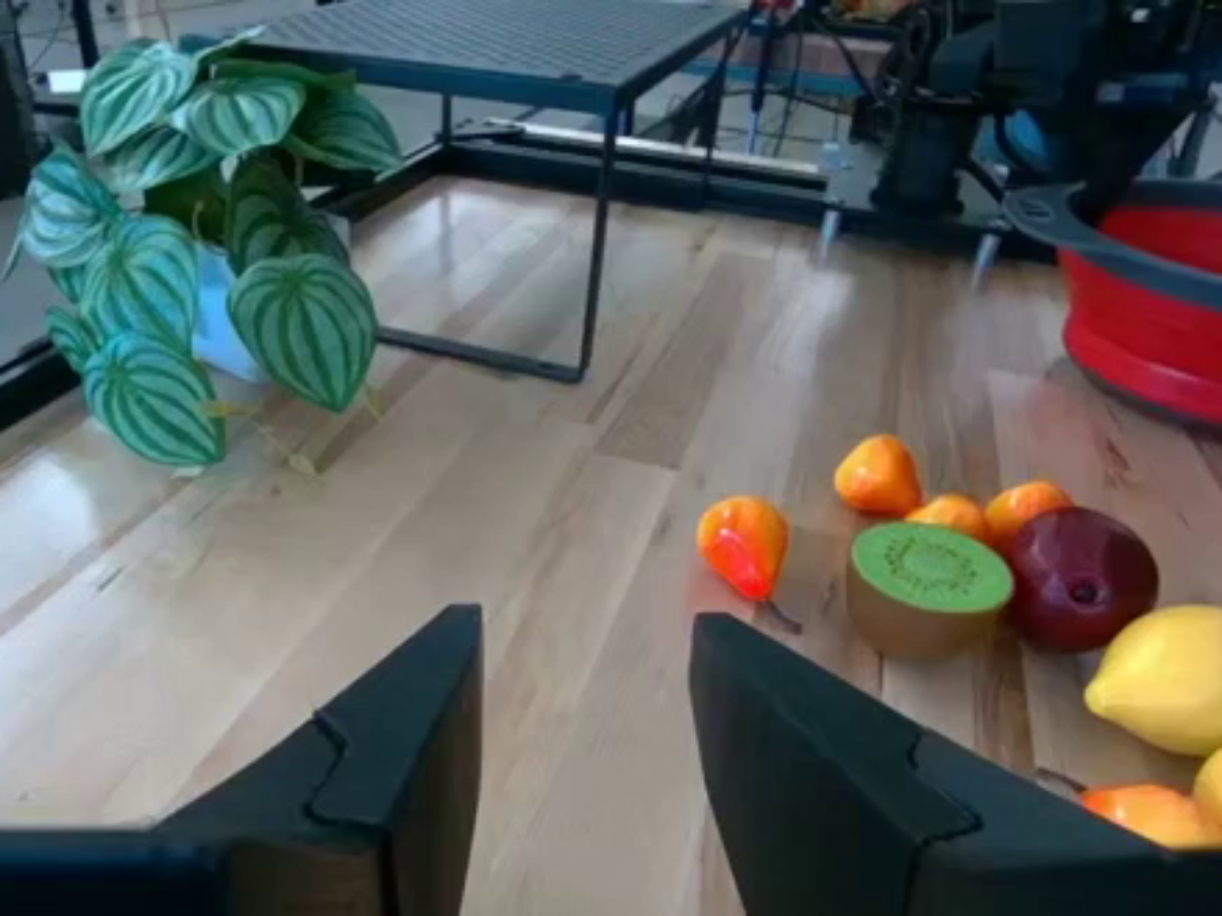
Input: From the camera's view, which side of the dark red fruit at pixel x=1075, y=555 should I push, left or right, to slide it away from the plant at pixel x=210, y=123?
Output: left
Input: If you ran np.fliplr on the photo, which side would the cut kiwi at pixel x=928, y=588 appear on, right or left?
Output: left
Input: Would it be a mistake to describe the plant at pixel x=210, y=123 as being to the left of the cut kiwi at pixel x=928, y=588 in this photo?
Output: no
